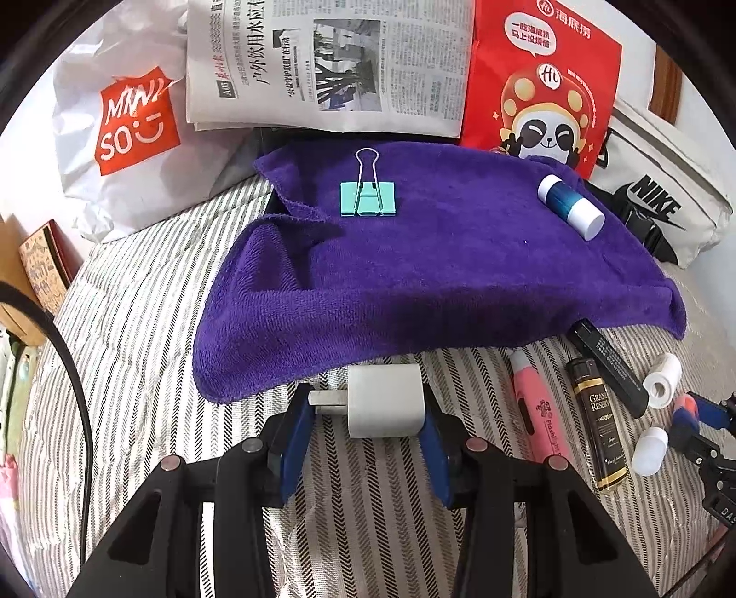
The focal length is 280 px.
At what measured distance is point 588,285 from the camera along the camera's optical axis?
0.169m

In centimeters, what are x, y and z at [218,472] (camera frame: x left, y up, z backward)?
(4.0, -4.2, -6.1)

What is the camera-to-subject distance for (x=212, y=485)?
6.3 centimetres

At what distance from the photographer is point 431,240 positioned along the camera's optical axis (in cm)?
18.7

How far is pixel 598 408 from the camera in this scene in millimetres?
106

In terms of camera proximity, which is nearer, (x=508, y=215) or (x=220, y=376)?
(x=220, y=376)

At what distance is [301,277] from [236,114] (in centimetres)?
12.2

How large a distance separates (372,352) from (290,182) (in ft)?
0.452

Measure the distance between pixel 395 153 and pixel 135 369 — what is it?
0.276 m

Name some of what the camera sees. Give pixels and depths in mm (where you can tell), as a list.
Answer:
- red panda bag [543, 83]
- teal binder clip [367, 196]: 197 mm
- striped bedding [138, 345]: 138 mm
- white Miniso bag [120, 134]
- purple towel [437, 267]: 170 mm
- newspaper [331, 65]

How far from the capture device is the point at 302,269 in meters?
0.162

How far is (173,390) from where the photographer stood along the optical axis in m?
0.122

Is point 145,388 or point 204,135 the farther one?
point 204,135

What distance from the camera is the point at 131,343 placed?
0.454 feet

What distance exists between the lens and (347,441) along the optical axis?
0.367 ft

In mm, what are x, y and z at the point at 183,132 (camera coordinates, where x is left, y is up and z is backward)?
(145, 149, -156)

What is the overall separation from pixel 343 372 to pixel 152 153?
228mm

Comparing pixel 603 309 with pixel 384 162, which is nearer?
pixel 603 309
